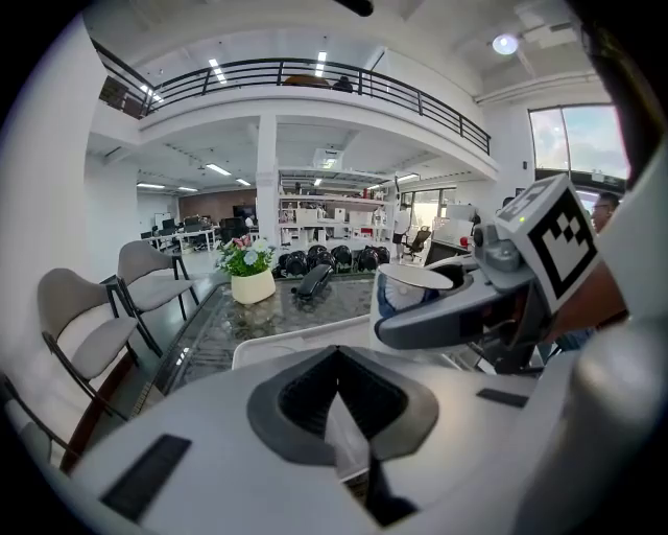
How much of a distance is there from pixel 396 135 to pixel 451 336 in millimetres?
3143

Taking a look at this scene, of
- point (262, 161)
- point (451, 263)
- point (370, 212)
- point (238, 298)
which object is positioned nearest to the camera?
point (451, 263)

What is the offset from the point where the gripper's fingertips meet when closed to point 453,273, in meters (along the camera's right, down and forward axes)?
(0.125, -0.048, 0.042)

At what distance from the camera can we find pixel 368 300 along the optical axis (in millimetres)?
474

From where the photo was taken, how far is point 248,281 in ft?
1.254

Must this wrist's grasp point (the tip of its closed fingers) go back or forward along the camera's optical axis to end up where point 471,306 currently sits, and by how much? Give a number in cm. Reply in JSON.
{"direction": "back", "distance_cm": 2.9}

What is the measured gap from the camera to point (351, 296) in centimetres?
49.5

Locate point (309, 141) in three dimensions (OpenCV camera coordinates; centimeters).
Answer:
(-56.1, -284.5, 293.6)

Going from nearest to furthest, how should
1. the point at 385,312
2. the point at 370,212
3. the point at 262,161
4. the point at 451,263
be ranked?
the point at 385,312
the point at 451,263
the point at 262,161
the point at 370,212

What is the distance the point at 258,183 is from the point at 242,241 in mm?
2047

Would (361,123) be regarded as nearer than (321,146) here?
Yes

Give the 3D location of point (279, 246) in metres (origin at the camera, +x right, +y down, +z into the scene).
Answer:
(-0.868, -0.357, 2.377)

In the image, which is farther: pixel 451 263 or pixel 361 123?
pixel 361 123

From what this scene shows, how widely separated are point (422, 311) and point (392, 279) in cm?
3.6

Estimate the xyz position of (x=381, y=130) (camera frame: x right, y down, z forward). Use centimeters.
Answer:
(73.8, -219.0, 195.5)

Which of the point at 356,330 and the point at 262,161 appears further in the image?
the point at 262,161

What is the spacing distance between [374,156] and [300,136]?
1.981 m

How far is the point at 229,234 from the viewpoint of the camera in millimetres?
2272

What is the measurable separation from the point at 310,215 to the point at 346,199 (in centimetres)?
60.0

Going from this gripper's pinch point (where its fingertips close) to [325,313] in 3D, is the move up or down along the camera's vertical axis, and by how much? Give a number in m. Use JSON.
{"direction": "down", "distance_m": 0.065}

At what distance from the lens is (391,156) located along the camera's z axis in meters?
3.444

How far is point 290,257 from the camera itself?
6.065 ft

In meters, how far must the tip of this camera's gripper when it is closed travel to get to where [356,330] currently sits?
0.211

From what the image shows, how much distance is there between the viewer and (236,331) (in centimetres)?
30.2

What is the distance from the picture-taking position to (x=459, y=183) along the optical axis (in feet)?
12.603

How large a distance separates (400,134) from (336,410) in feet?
10.464

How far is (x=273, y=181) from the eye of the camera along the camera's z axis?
6.341ft
